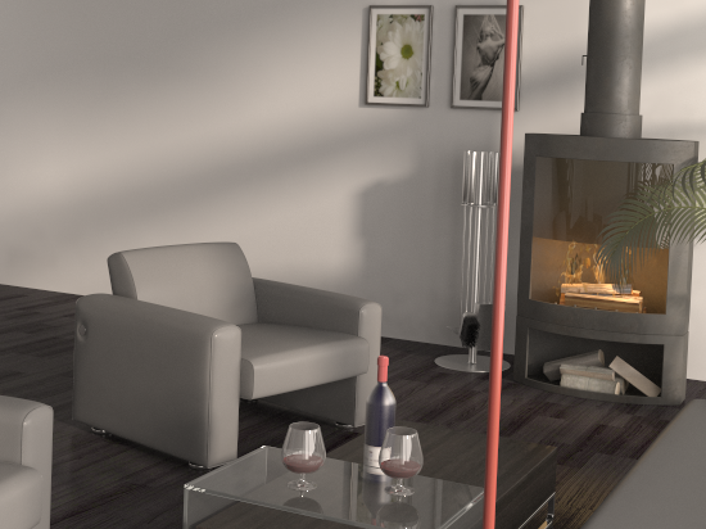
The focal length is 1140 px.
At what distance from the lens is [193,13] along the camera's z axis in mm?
7065

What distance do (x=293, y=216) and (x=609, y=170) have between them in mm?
2248

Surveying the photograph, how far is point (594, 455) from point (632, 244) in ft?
2.97

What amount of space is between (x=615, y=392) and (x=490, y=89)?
5.99 ft

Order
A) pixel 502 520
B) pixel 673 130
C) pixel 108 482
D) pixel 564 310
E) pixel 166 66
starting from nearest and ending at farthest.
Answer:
pixel 502 520
pixel 108 482
pixel 564 310
pixel 673 130
pixel 166 66

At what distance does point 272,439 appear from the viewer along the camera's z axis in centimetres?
461

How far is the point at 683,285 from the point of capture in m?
5.32

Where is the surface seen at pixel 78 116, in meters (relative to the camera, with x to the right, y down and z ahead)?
(-1.83, -0.99, 7.54)

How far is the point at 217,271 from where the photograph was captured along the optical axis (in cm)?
489

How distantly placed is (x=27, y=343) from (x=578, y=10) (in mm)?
3438

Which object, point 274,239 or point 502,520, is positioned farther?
point 274,239

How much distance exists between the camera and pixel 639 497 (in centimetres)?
280

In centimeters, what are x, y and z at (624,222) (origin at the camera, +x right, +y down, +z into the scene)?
(118, -18, 496)

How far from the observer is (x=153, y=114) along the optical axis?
7.28m

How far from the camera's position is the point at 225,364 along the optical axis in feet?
13.5

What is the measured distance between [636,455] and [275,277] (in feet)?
9.72

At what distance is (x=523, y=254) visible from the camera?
5636 millimetres

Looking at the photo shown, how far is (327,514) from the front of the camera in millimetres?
2816

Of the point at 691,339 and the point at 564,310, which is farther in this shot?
the point at 691,339

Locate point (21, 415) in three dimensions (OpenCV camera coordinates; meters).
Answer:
(-0.83, 0.38, 2.92)

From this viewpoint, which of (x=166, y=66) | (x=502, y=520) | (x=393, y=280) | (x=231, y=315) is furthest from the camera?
(x=166, y=66)

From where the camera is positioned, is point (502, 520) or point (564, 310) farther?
point (564, 310)

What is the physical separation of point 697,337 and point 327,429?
2.21m
